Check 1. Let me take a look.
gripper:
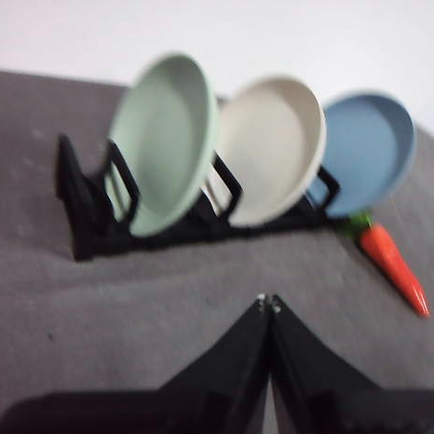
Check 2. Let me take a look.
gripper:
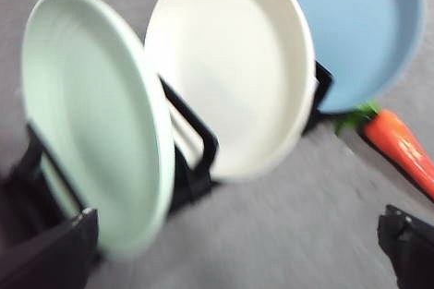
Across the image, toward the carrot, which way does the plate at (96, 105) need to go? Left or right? right
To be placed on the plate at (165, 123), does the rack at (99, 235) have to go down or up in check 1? up
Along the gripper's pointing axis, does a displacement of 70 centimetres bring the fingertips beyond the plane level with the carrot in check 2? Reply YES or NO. YES
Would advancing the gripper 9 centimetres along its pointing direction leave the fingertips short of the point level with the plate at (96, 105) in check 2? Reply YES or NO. YES
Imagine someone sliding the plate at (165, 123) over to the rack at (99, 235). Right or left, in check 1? left
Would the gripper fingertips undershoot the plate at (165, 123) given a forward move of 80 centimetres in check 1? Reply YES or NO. NO
